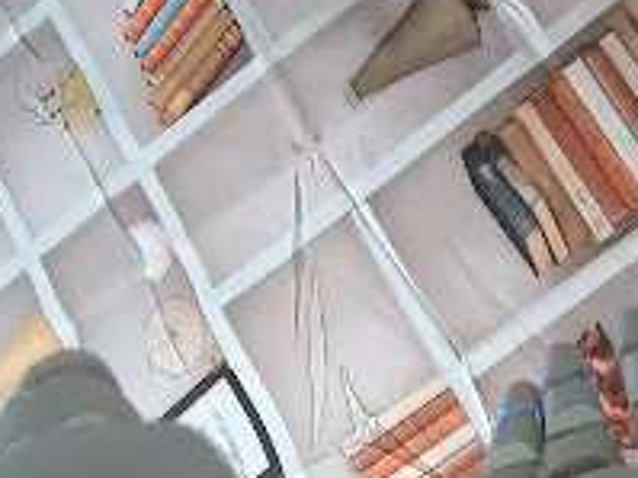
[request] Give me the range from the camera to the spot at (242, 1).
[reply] 0.711 metres, roughly.
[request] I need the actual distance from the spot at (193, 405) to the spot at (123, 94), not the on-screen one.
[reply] approx 0.284 metres
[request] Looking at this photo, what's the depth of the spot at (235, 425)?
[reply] Around 0.633 metres.
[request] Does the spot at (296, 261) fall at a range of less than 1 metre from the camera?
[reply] yes
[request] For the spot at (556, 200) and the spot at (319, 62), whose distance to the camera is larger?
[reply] The more distant is the spot at (319, 62).
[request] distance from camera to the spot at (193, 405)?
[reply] The depth is 0.654 metres.
